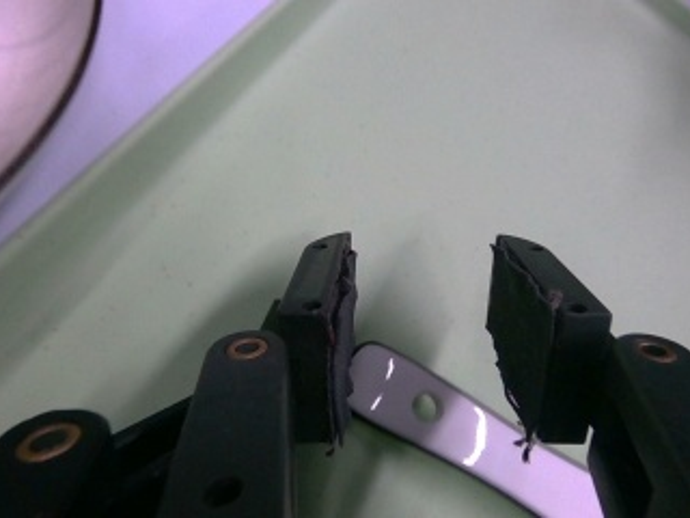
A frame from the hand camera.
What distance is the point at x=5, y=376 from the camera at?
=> Approximately 88 mm.
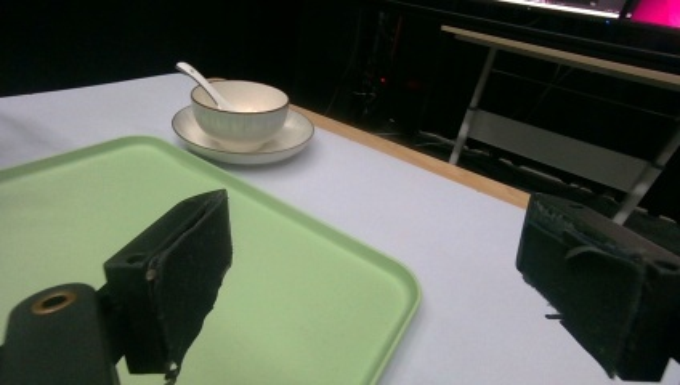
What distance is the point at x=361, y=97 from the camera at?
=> Approximately 1981 mm.
